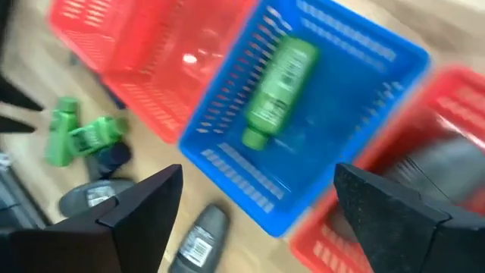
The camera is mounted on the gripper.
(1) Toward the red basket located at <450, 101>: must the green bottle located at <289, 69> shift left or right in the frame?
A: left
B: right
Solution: B: right
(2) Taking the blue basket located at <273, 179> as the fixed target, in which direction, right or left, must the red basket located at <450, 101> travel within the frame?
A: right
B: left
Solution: B: left
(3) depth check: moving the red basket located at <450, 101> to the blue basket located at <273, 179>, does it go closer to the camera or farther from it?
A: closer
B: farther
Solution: B: farther
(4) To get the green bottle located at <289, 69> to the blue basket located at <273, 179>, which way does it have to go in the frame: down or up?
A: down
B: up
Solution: A: down
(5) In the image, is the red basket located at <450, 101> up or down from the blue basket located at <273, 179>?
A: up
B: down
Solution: A: up
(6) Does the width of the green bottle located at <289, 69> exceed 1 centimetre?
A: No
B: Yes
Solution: B: Yes
